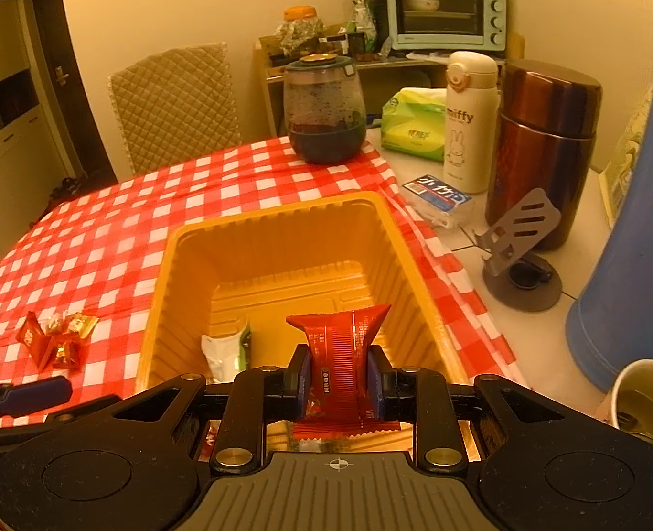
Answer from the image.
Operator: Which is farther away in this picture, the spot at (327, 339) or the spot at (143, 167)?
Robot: the spot at (143, 167)
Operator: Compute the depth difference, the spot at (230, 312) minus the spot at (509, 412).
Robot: 27.0 cm
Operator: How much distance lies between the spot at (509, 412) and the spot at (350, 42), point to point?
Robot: 119.1 cm
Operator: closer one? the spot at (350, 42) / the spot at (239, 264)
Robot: the spot at (239, 264)
